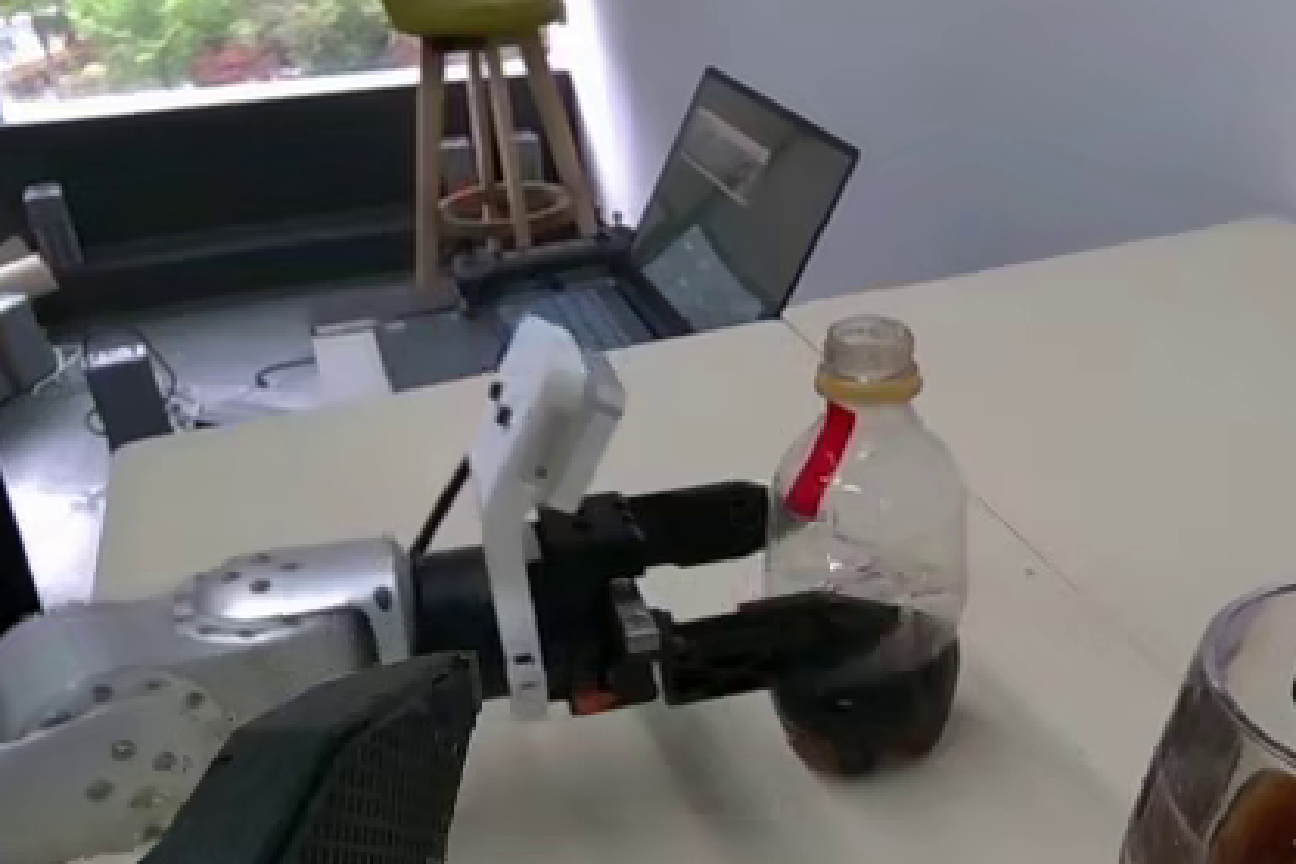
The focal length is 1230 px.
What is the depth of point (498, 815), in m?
0.428
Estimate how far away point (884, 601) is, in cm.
39.7
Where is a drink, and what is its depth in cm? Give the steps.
Pixel: (865, 713)
Opposite edges: (794, 752), (958, 662)
Span in the image = √((958 - 794)² + (752 - 662)²) = 187 px
Physical span ≈ 6.5 cm
Distance from the camera = focal length × physical span / span in the image = 1230 × 6.5 / 187 = 42.8 cm
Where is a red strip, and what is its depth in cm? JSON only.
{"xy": [837, 424], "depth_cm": 39.1}
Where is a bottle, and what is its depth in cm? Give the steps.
Pixel: (865, 492)
Opposite edges: (865, 318), (865, 772)
Span in the image = 772 - 318 = 454 px
Physical span ≈ 15.5 cm
Distance from the camera = focal length × physical span / span in the image = 1230 × 15.5 / 454 = 42.0 cm
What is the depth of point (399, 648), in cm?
33.5
